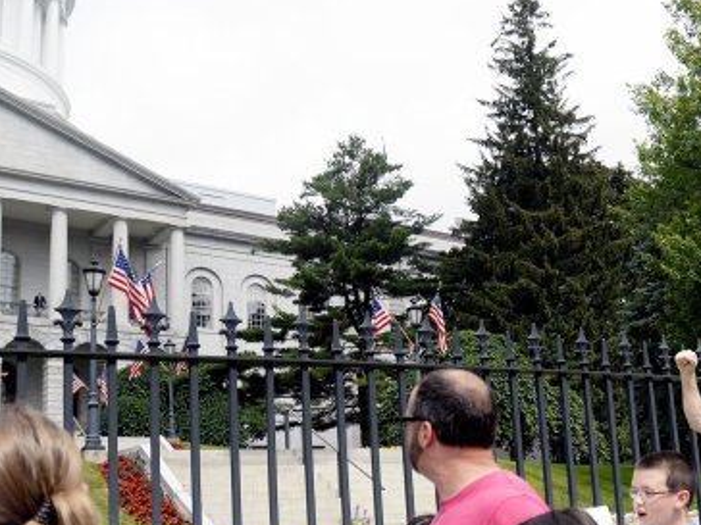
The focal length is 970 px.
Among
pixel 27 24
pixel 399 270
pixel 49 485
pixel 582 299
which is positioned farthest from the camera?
pixel 27 24

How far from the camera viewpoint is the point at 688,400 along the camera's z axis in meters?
4.34

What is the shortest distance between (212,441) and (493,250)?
12.1 metres

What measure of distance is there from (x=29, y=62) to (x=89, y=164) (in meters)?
15.6

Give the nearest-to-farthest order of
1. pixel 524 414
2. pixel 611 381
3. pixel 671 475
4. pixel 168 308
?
pixel 671 475
pixel 611 381
pixel 524 414
pixel 168 308

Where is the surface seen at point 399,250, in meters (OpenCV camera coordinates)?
(1.92, -0.42, 36.07)

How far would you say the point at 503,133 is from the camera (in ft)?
114

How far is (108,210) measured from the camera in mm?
47064

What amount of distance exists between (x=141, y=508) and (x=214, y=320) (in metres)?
32.8

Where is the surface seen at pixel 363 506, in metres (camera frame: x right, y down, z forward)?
(0.30, 4.34, 17.64)

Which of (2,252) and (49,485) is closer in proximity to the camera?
(49,485)

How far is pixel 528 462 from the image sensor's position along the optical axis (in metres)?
24.0

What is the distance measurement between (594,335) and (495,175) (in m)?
6.77

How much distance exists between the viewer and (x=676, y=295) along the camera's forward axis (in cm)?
2163

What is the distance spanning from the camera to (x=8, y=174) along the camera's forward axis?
4438 cm

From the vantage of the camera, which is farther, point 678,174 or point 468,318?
point 468,318

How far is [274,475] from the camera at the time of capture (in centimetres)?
412

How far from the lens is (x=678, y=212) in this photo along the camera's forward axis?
2153 cm

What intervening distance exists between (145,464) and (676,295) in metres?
11.9

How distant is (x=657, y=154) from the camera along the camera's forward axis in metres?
22.0

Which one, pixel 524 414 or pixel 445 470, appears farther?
pixel 524 414

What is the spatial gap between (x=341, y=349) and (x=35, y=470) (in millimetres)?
2672

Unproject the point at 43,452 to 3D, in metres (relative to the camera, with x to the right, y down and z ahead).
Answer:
(-0.54, 0.35, 1.99)
